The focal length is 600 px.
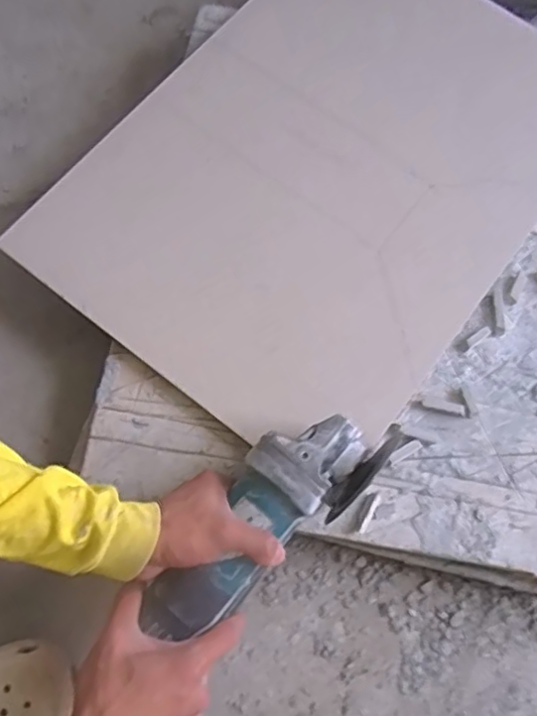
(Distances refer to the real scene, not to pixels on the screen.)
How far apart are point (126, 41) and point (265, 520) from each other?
2.147 ft

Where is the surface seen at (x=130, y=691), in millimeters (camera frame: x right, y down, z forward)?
(-93, 225, 400)

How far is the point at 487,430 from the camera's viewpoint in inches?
22.35

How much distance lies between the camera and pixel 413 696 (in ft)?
1.739

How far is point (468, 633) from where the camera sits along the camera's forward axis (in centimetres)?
55.4

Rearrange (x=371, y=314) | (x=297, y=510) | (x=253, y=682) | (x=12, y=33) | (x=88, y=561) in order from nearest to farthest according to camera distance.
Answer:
(x=88, y=561)
(x=297, y=510)
(x=253, y=682)
(x=371, y=314)
(x=12, y=33)

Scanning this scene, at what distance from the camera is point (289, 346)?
1.897 feet

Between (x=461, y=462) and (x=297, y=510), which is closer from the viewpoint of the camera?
(x=297, y=510)

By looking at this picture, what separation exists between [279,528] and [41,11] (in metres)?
0.717

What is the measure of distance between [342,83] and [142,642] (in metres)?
0.577

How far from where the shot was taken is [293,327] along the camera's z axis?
585 mm

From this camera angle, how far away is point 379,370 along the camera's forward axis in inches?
22.77

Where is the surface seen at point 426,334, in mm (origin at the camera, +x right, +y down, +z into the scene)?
(156, -23, 594)

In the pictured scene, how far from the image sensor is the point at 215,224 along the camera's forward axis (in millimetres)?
617

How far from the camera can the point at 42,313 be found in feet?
2.122

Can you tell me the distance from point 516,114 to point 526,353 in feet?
0.886

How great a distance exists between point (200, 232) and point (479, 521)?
387 mm

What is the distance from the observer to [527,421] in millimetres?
572

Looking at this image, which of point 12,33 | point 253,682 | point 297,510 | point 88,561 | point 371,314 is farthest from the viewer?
point 12,33

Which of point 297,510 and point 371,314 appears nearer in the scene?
point 297,510

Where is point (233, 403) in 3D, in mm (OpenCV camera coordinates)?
(-32, 42, 562)

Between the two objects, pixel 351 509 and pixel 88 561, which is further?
pixel 351 509

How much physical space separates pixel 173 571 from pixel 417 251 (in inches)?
15.21
